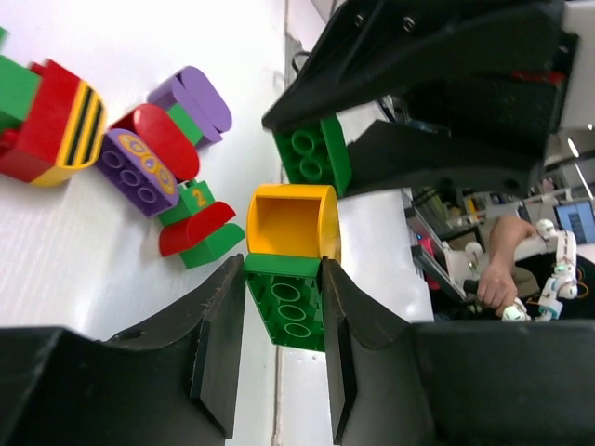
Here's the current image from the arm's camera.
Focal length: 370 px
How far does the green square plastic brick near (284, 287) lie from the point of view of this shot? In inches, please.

6.0 inches.

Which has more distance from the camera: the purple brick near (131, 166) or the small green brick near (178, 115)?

The small green brick.

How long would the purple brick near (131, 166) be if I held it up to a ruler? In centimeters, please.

6.0 centimeters.

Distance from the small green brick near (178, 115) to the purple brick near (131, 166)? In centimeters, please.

6.4 centimeters.

